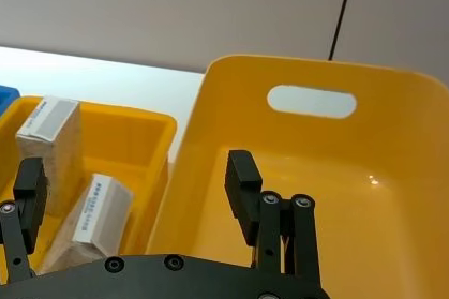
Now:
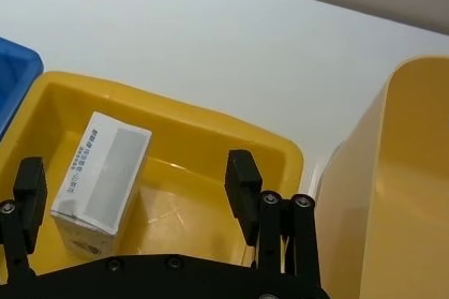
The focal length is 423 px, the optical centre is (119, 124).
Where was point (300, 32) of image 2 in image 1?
[192, 93]
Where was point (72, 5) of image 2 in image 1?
[42, 86]
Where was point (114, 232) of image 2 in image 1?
[52, 140]
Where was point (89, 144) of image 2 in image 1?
[41, 107]
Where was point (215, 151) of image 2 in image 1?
[125, 136]
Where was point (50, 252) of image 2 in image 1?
hidden
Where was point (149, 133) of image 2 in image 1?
[77, 102]
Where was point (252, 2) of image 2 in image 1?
[161, 80]
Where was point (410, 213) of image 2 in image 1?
[261, 179]
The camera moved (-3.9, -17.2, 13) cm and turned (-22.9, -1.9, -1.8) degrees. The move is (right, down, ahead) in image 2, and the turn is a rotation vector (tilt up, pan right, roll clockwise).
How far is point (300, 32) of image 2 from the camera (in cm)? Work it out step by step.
Match in image 1: (192, 93)
Lens distortion: small
With the camera's turn undone = (192, 93) rotated by (22.9, 1.9, 1.8) degrees = (220, -90)
Parallax in y = -90 - 32 = -122 px
Pixels from centre = -90 - 124 = -214 px
Depth = (focal length * move down - pixels from centre * move ahead) / parallax = (423 * (-17.2) - (-214) * 13) / (-122) = (-7275.6 - (-2782)) / (-122) = -4493.6 / (-122) = 36.8 cm
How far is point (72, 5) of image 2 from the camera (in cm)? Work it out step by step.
Match in image 1: (42, 86)
Lens distortion: small
With the camera's turn undone = (42, 86) rotated by (22.9, 1.9, 1.8) degrees = (52, -103)
Parallax in y = -103 - 5 = -108 px
Pixels from centre = -103 - 124 = -227 px
Depth = (focal length * move down - pixels from centre * move ahead) / parallax = (423 * (-17.2) - (-227) * 13) / (-108) = (-7275.6 - (-2951)) / (-108) = -4324.6 / (-108) = 40.0 cm
